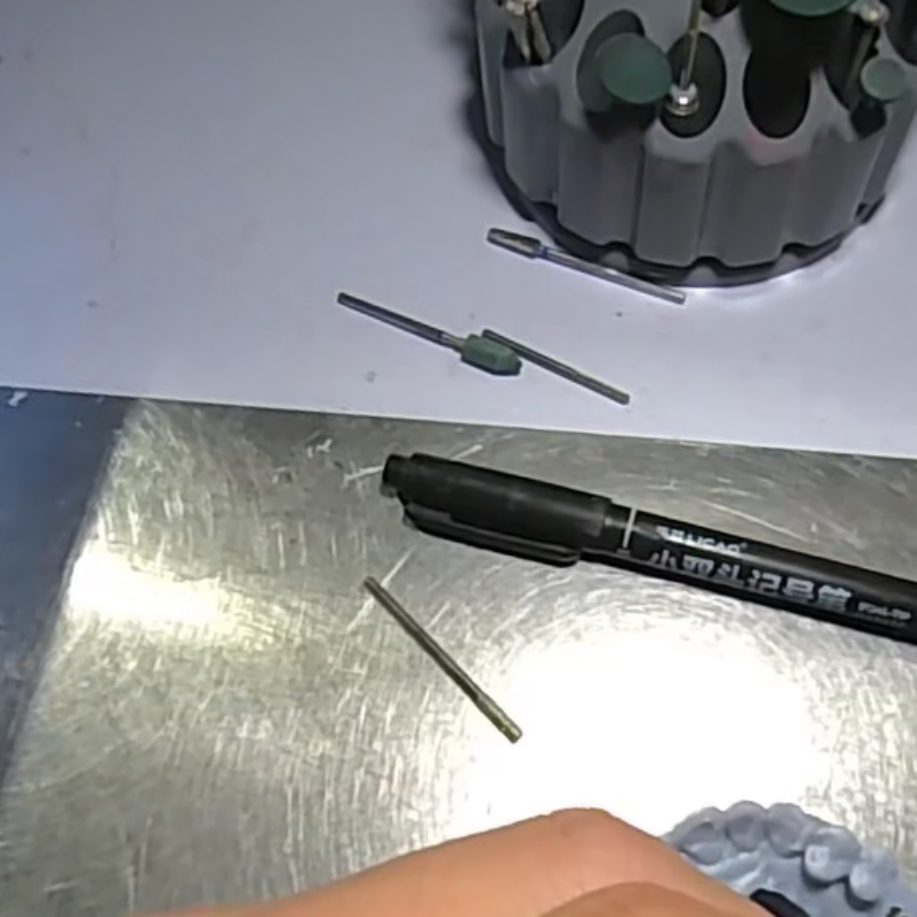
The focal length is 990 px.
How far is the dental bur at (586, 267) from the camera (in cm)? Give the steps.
Edge pixels: (486, 233), (686, 300)
True size ≈ 5.0 cm
Size in the image = √((686 − 486)² + (300 − 233)²) = 211 px
Distance = focal length × true size ÷ size in the image = 990 × 5.0 ÷ 211 = 23.5 cm
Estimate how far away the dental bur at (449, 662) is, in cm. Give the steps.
Edge pixels: (365, 578), (519, 741)
True size ≈ 4.3 cm
Size in the image = √((519 − 365)² + (741 − 578)²) = 224 px
Distance = focal length × true size ÷ size in the image = 990 × 4.3 ÷ 224 = 19.0 cm
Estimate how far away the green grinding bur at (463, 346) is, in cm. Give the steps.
Edge pixels: (337, 296), (521, 370)
True size ≈ 4.5 cm
Size in the image = √((521 − 337)² + (370 − 296)²) = 198 px
Distance = focal length × true size ÷ size in the image = 990 × 4.5 ÷ 198 = 22.5 cm
